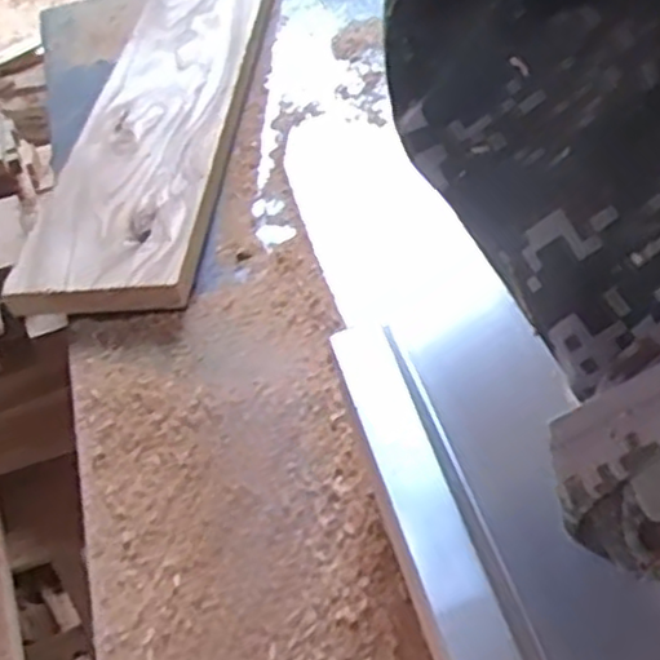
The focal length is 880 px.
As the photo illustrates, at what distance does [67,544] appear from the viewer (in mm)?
805

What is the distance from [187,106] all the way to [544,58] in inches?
17.46

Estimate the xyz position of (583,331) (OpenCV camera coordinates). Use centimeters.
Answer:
(7.5, 0.0, 25.7)

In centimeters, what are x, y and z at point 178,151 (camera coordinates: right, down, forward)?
(-10.8, -12.8, 62.7)

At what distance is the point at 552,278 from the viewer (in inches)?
10.22

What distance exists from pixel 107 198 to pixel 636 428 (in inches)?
17.75

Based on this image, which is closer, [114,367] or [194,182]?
[114,367]

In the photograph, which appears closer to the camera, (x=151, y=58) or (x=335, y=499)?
(x=335, y=499)

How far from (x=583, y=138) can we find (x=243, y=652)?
27.2 cm

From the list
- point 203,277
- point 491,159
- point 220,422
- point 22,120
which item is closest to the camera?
point 491,159

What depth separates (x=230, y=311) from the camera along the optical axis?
548mm

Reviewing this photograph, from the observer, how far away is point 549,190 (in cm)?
25.8

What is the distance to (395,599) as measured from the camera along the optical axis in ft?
1.310

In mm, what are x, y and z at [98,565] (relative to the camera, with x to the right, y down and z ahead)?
(-113, 115, 439)

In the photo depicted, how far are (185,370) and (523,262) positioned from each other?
29.3 centimetres

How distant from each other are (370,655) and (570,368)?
0.186 meters

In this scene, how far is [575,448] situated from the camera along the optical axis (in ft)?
0.827

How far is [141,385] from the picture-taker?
1.684 feet

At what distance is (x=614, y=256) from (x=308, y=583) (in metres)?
0.233

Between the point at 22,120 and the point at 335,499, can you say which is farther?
the point at 22,120

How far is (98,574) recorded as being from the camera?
1.427 ft

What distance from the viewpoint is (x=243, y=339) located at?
0.528 metres

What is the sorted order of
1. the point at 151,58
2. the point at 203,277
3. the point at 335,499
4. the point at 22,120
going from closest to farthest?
the point at 335,499 < the point at 203,277 < the point at 151,58 < the point at 22,120
